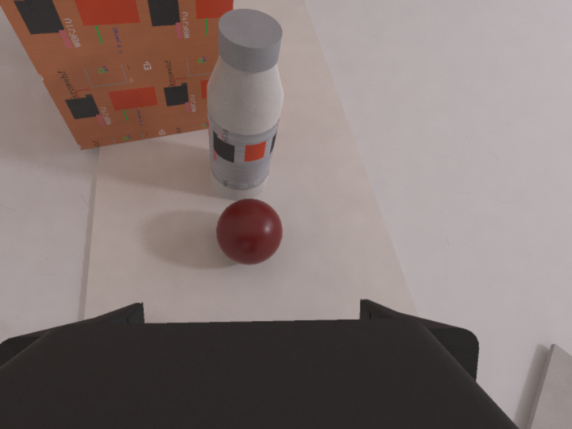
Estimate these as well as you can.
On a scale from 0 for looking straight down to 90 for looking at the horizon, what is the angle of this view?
about 31 deg
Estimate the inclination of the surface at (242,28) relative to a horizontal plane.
about 0 deg
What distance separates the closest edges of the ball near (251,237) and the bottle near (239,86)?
about 1.5 centimetres
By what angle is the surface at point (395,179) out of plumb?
about 90 deg
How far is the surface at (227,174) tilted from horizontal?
about 90 deg
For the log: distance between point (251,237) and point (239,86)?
about 8.3 centimetres
